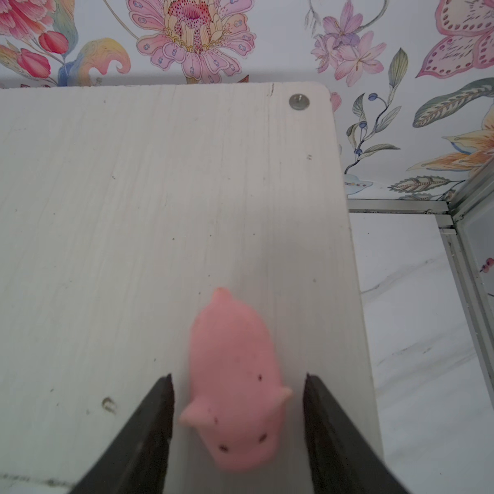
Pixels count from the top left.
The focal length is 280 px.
Input: In the camera's view, should the gripper head right or left to get from the little metal screw @ 299,101 to the flowery wallpaper @ 189,38?
Output: left
Input: Scanning the image column by column from right to left, which do you reach first, the flowery wallpaper @ 189,38 or the little metal screw @ 299,101?
Output: the little metal screw
Input: Sorting items by how far they are from the camera, closest first, does the little metal screw @ 299,101 come after the flowery wallpaper @ 189,38?
Output: no
